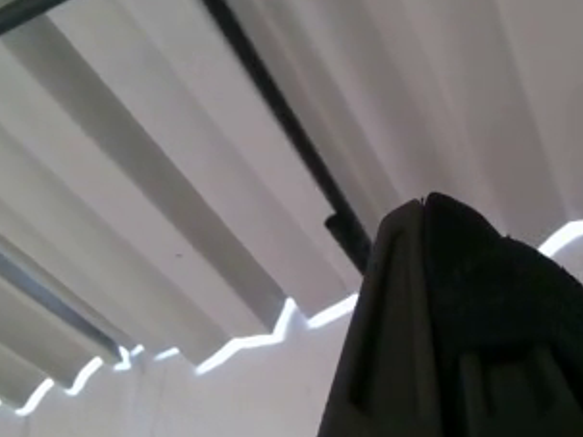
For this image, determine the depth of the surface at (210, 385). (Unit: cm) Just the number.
168.4
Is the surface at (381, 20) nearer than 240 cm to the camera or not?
yes
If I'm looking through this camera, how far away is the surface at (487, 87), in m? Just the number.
1.194
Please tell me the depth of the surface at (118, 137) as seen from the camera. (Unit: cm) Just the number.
129.7
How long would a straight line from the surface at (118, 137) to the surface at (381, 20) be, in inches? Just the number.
22.3
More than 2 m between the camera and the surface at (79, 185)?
no
